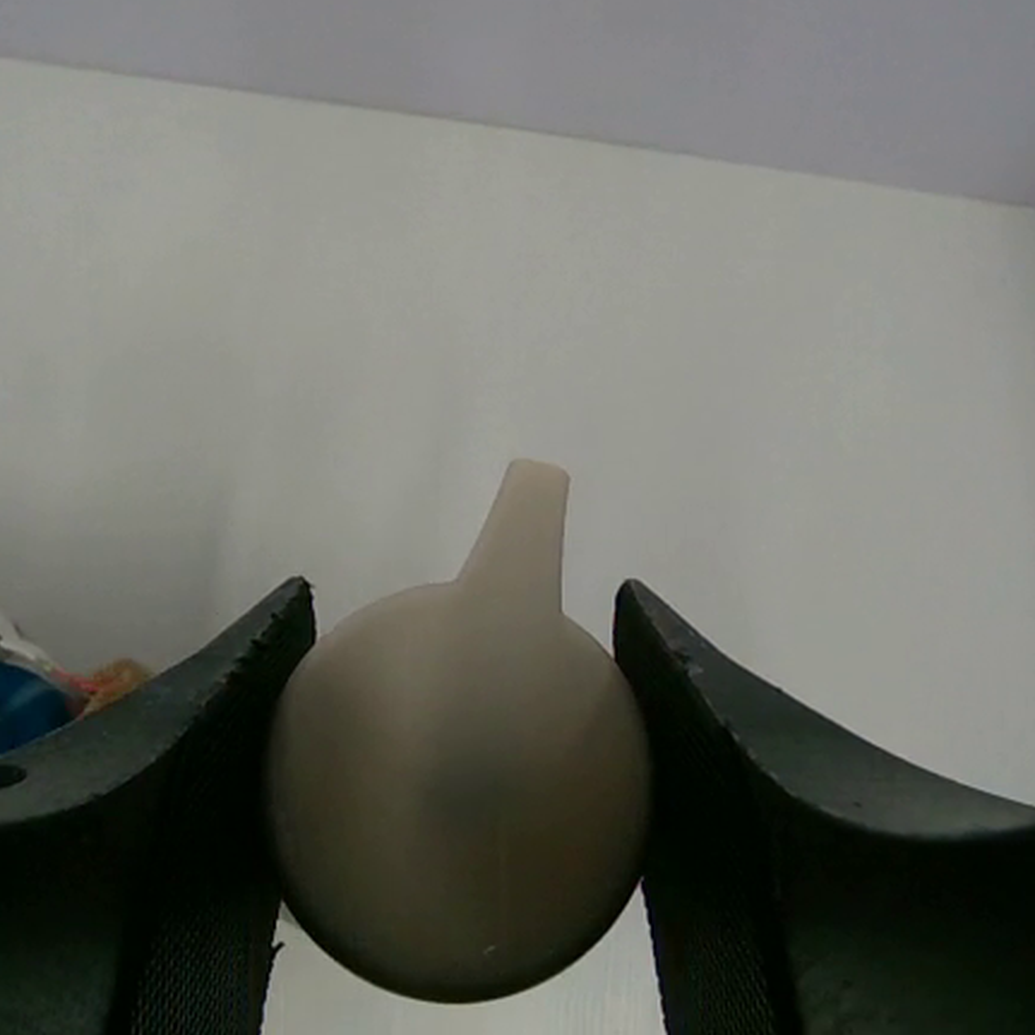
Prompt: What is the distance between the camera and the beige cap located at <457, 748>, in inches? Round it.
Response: Approximately 4 inches.

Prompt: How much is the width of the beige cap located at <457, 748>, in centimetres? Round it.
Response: Approximately 4 centimetres.

